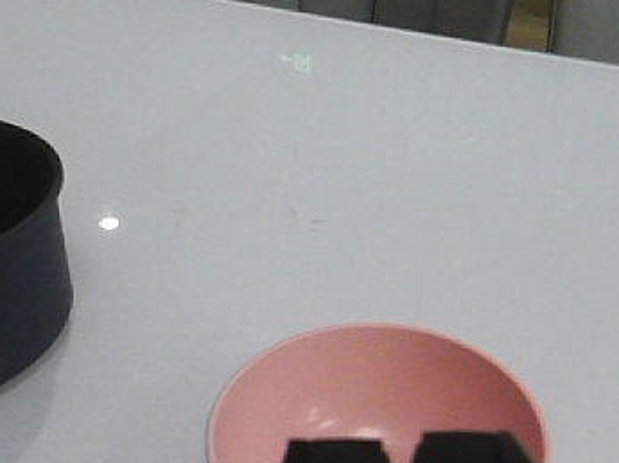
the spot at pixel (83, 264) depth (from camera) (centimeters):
55
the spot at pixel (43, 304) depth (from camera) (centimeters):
46
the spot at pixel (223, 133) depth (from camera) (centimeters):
71
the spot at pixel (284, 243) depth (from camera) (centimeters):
57
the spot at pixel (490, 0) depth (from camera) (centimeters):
121
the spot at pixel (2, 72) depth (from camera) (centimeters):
81
